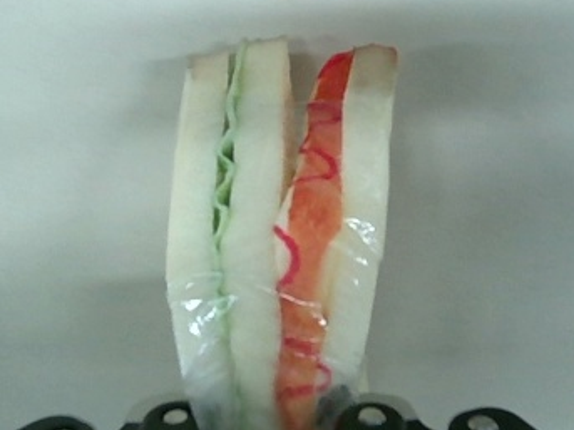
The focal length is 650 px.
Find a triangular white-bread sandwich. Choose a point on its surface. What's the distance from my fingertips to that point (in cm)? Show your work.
Where the fingertips would meet: at (277, 365), depth ≈ 16.3 cm
Triangular white-bread sandwich: at (233, 156), depth ≈ 14.2 cm
Forward = object depth - fingertip depth = 14.2 - 16.3 = -2.1 cm
Right of the fingertips ≈ -0.8 cm
Down from the fingertips ≈ -5.3 cm
Distance = √(forward² + right² + down²) = √((-2.1)² + (-0.8)² + (-5.3)²) = 5.8 cm
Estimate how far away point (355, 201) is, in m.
0.137
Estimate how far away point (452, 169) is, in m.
0.197
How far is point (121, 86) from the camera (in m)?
0.186
